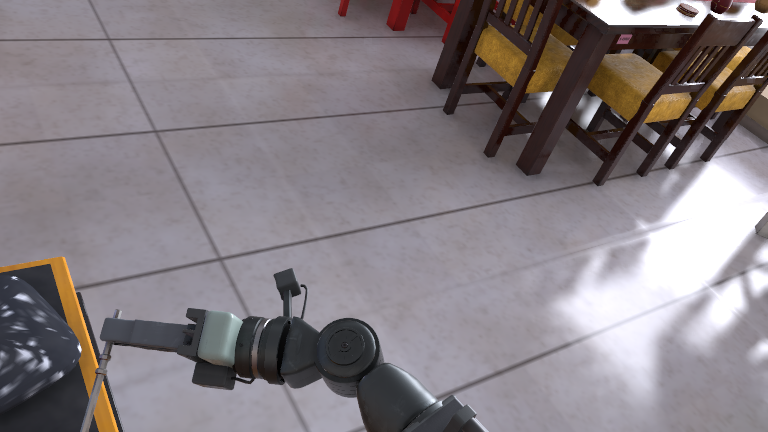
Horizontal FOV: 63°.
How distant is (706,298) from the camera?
2.550 m

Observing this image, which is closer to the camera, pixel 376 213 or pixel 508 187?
pixel 376 213

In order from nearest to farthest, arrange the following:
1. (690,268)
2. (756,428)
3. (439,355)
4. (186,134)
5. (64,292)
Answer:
(64,292) → (439,355) → (756,428) → (186,134) → (690,268)

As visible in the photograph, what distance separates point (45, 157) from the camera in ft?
6.948

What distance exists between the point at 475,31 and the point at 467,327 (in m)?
1.425

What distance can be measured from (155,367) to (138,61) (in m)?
1.557

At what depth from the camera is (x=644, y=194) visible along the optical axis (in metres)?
3.043

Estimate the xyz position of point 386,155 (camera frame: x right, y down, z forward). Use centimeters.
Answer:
(1.1, -25.8, 268.5)

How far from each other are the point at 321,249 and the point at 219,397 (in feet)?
2.168

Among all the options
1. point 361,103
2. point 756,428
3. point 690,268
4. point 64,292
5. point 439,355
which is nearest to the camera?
point 64,292

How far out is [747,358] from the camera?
2340 mm

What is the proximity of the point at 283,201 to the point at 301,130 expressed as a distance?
479 mm

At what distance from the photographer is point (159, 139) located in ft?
7.715

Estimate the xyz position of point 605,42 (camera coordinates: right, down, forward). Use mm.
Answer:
(868, -680, 2470)

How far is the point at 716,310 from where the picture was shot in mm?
2509

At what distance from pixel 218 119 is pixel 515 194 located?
1.288m

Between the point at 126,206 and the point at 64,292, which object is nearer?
the point at 64,292

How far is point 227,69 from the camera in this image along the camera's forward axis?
2850 mm

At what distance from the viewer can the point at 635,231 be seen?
9.110 ft

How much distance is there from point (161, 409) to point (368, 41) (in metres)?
2.428

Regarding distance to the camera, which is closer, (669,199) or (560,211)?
(560,211)

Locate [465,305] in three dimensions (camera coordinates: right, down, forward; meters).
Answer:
(0.277, 0.304, 2.141)

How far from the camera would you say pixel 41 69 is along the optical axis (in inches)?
97.34
